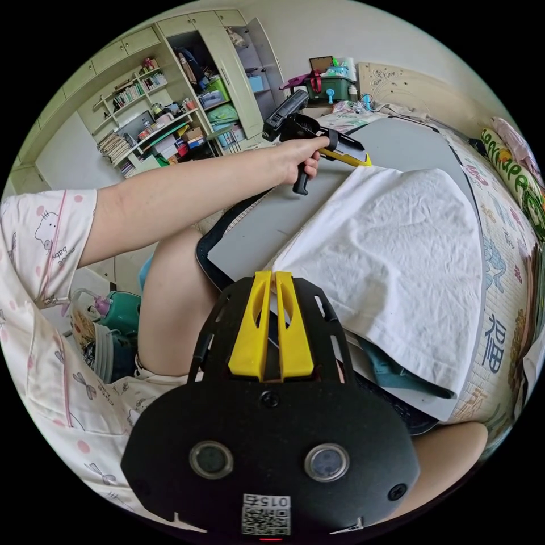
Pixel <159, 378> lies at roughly 0.275m from the camera.
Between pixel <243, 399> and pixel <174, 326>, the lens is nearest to pixel <243, 399>.
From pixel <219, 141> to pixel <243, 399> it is 3.554m.
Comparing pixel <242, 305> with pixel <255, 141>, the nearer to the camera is pixel <242, 305>.
